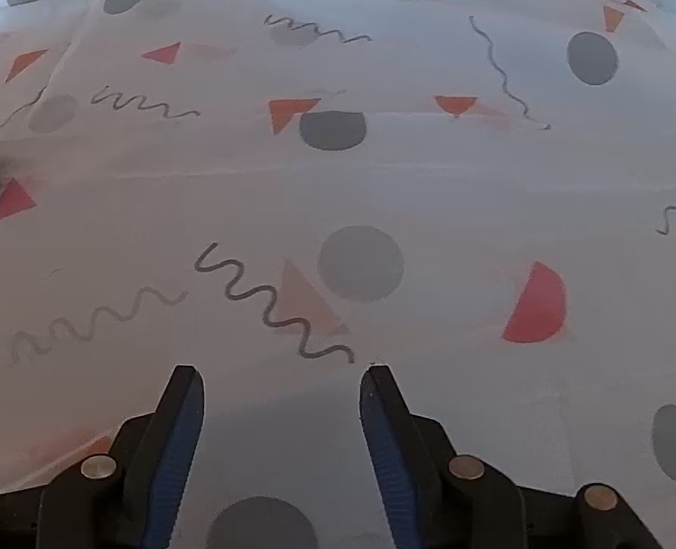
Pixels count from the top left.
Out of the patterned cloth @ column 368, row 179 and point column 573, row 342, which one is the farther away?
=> The patterned cloth @ column 368, row 179
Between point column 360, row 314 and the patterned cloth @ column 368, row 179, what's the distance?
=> 2.5 inches
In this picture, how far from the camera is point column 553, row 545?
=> 2.7 inches
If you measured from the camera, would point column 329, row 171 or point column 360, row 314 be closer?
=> Point column 360, row 314
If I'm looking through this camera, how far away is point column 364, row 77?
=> 9.2 inches
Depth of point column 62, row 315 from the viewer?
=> 5.9 inches
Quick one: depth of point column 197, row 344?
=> 5.9 inches
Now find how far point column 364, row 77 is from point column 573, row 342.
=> 6.5 inches
